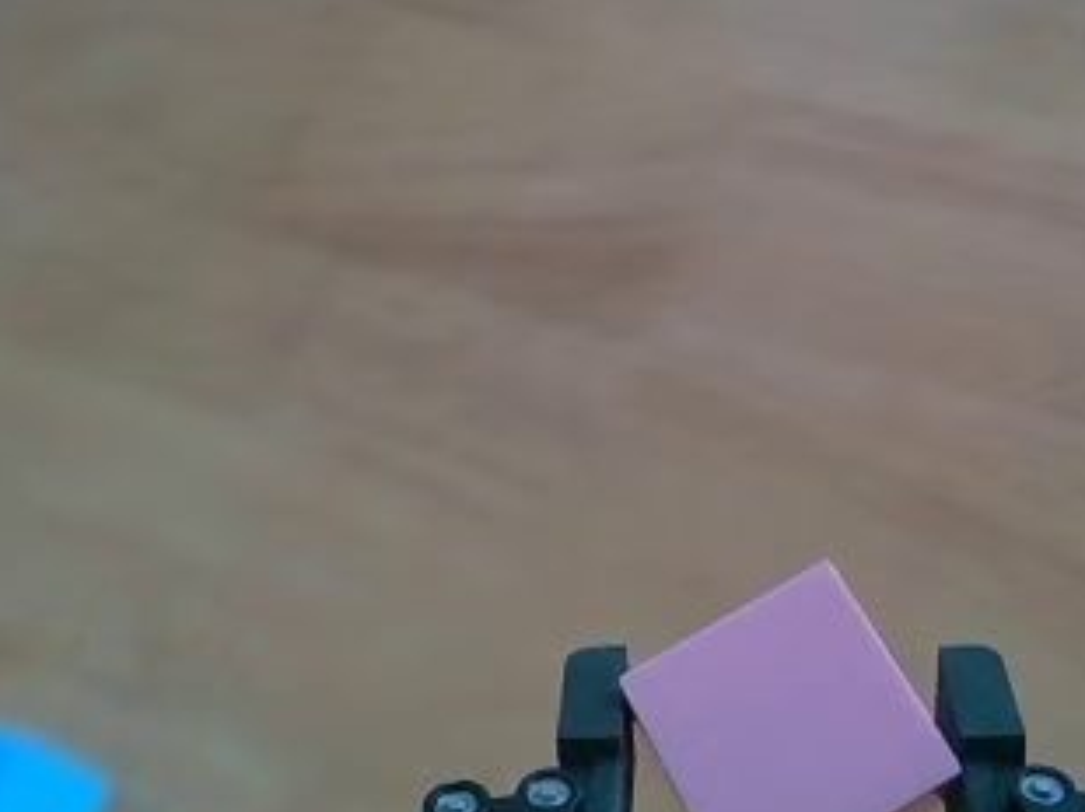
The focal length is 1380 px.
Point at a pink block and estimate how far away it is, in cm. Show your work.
Location: (782, 719)
Edge pixels: (679, 791), (897, 666)
Apparent size = sqrt((897 - 679)**2 + (791 - 666)**2) = 251 px
Real size ~ 3.0 cm
Depth = focal length * real size / apparent size = 1380 * 3.0 / 251 = 16.5 cm
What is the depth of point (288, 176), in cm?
33.5
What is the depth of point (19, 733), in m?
0.265
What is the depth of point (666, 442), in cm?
28.1
